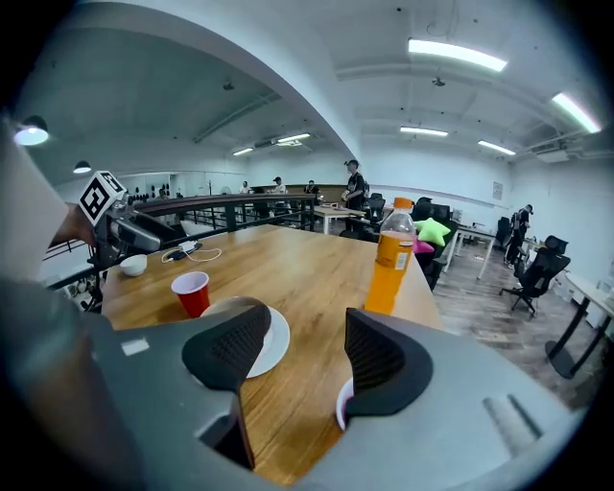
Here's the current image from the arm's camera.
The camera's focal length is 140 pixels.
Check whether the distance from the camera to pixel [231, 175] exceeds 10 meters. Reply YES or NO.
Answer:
NO
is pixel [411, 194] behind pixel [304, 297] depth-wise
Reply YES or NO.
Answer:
YES
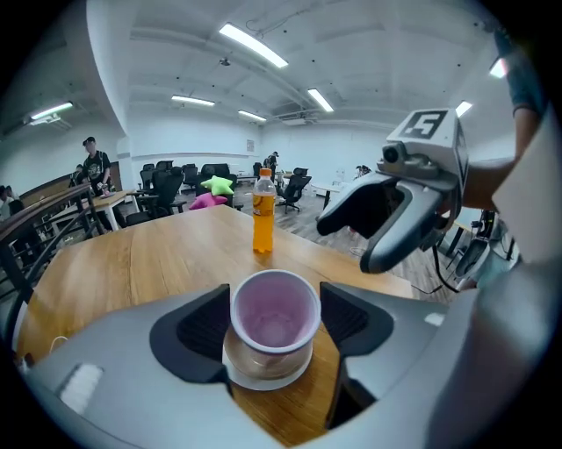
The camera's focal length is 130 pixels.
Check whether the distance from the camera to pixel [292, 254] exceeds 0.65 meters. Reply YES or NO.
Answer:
NO
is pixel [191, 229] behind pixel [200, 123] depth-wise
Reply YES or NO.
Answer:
NO
